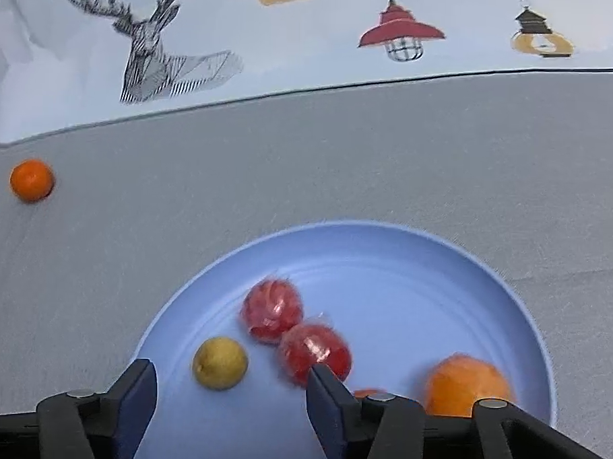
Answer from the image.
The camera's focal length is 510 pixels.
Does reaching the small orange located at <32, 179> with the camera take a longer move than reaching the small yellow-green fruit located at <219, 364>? yes
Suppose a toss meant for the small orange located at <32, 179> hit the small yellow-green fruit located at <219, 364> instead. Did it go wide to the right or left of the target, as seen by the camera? right
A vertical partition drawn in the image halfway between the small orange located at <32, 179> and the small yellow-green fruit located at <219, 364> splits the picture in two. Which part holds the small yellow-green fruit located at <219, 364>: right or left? right
